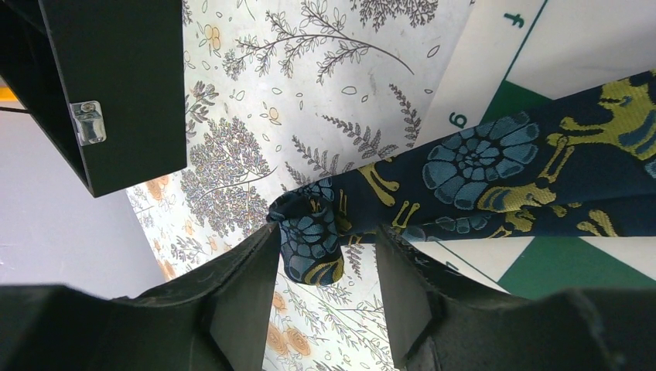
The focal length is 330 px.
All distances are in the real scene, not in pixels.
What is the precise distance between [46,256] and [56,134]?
291 mm

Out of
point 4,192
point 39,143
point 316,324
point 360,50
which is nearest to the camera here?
point 360,50

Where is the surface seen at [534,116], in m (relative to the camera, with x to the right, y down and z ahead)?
(0.063, -0.022, 0.101)

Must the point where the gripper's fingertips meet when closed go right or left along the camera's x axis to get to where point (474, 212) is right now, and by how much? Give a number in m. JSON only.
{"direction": "right", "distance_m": 0.055}

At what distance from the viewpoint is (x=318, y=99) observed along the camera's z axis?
171 millimetres

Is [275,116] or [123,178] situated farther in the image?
[123,178]

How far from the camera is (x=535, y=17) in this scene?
0.330ft

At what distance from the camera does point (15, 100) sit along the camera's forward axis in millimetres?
459

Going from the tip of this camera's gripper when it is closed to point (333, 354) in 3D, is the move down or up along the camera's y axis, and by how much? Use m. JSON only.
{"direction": "down", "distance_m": 0.107}

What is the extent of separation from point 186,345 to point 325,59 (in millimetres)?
138

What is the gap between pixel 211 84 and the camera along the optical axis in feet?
0.750

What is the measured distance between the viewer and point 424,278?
0.277ft

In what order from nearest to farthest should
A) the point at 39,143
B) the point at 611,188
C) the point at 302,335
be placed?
the point at 611,188 → the point at 302,335 → the point at 39,143

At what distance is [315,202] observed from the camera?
0.166 m

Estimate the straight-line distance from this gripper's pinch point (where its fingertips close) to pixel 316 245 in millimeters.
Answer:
9

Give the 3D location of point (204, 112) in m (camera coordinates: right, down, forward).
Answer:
(-0.093, -0.057, 0.248)

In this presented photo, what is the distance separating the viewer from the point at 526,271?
130mm

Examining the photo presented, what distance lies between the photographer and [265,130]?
208mm

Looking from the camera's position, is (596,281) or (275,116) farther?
(275,116)

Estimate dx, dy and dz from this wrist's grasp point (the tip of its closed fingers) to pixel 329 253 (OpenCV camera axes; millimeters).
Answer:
(2, 11, 5)

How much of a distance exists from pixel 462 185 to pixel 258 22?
0.450 feet

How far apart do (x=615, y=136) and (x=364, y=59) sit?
9.4 cm

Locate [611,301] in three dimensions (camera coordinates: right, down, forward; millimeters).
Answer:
(28, 11, 33)

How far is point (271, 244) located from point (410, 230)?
0.205 ft

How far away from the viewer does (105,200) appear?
1.720 feet

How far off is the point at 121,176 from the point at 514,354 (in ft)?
0.931
